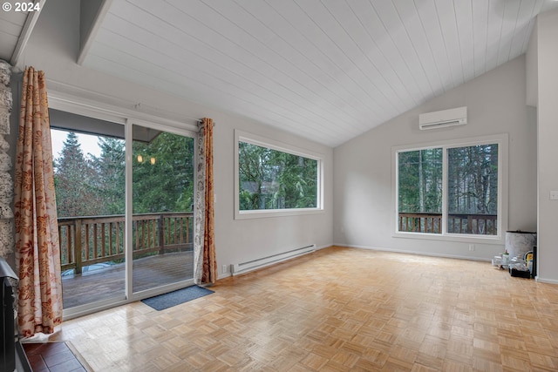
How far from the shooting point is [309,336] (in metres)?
2.20

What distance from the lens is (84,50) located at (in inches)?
92.5

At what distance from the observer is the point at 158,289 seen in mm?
3133

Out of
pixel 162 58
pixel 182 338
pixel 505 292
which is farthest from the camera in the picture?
pixel 505 292

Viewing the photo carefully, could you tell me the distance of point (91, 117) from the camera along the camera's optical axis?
2666mm

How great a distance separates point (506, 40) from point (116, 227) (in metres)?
5.59

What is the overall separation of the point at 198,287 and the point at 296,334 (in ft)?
5.19

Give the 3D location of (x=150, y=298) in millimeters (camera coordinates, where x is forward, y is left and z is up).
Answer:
(3008, 1383, -1210)

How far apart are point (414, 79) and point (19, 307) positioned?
5.30m

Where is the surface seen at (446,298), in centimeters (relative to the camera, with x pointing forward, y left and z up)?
(304, -183, -122)

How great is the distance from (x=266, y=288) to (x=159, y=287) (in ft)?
3.97

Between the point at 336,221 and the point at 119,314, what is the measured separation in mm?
4732

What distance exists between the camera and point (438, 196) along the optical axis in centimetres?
527

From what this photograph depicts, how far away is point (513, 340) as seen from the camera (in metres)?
2.13

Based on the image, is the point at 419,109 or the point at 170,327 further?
the point at 419,109

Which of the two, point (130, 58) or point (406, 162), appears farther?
point (406, 162)

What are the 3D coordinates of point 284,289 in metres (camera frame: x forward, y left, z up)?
(3.32, -0.07, -1.23)

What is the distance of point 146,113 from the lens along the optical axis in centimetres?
300

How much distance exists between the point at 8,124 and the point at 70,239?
1078 millimetres

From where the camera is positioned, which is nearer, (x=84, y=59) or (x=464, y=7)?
(x=84, y=59)

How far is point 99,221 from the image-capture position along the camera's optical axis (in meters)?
2.75

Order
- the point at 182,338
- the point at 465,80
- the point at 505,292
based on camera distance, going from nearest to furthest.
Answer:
the point at 182,338 < the point at 505,292 < the point at 465,80

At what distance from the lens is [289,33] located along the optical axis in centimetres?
274
